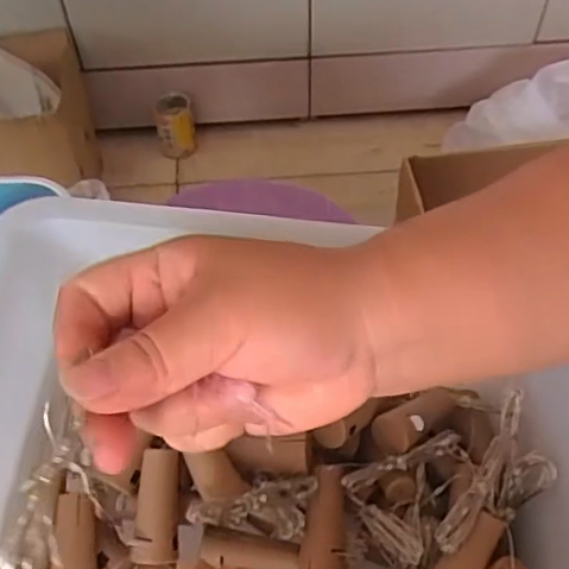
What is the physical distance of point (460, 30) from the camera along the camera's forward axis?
1.14 m

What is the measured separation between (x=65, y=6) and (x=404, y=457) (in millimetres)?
957

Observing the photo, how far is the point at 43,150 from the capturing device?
94.7cm

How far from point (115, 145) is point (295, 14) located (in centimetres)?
37.7

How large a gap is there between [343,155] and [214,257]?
1.01 metres

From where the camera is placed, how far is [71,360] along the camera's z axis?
8.35 inches

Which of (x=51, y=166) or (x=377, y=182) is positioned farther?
(x=377, y=182)

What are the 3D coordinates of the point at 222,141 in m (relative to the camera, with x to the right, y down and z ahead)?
(-0.111, -0.255, 1.221)

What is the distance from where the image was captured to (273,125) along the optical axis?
123.6 cm

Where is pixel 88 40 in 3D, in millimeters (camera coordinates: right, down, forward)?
(-311, -386, 1083)

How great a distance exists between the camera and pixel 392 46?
115.7cm

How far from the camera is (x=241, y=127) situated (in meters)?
1.24

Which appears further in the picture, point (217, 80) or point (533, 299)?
point (217, 80)

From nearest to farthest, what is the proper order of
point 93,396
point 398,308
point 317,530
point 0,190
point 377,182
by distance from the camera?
point 93,396 < point 398,308 < point 317,530 < point 0,190 < point 377,182

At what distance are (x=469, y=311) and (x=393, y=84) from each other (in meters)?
1.04

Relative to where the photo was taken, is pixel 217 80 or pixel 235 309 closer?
pixel 235 309

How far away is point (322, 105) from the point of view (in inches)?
48.16

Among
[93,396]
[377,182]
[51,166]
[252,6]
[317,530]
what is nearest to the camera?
[93,396]

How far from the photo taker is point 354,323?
232 mm

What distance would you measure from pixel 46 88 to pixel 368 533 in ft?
3.06

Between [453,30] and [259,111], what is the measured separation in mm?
354

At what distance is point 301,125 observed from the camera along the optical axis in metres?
1.24

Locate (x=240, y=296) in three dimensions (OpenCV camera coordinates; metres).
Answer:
(-0.014, 0.004, 0.218)
